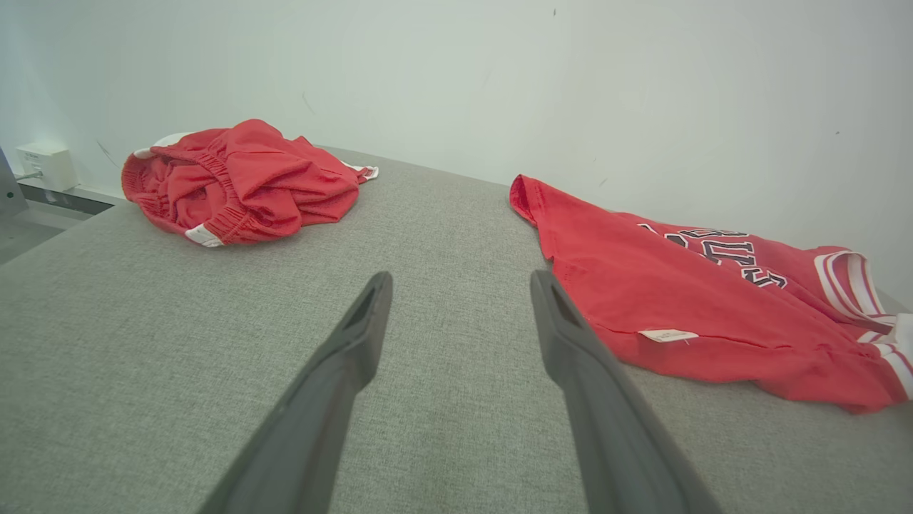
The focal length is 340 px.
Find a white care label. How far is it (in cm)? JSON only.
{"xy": [664, 336], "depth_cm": 23.5}
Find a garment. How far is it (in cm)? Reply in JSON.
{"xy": [230, 186], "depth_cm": 27.8}
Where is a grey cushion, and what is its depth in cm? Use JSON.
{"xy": [162, 330], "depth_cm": 20.3}
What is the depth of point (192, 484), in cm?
15.4
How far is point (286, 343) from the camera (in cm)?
21.1
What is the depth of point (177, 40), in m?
0.581
